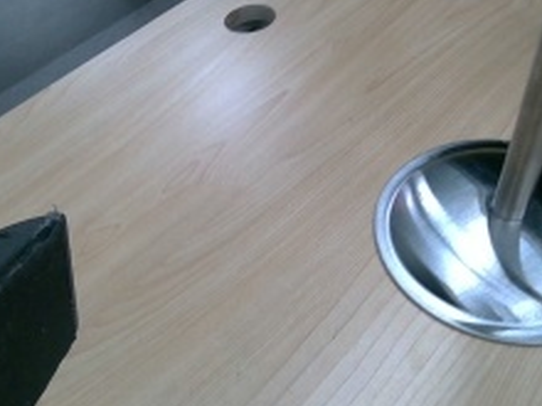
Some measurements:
measured depth of point (176,242) ... 34.4 cm.
farther of point (134,11) and point (287,89) ... Point (134,11).
depth at point (530,402) ... 25.5 cm.
distance point (287,89) to point (134,11) ... 145.3 cm.
depth reading for point (511,301) ... 28.5 cm.
distance camera to point (146,318) ... 31.2 cm.
d(point (176,242), point (274,210)) ... 6.7 cm.
point (511,301) to point (146,318) dist ... 20.2 cm.
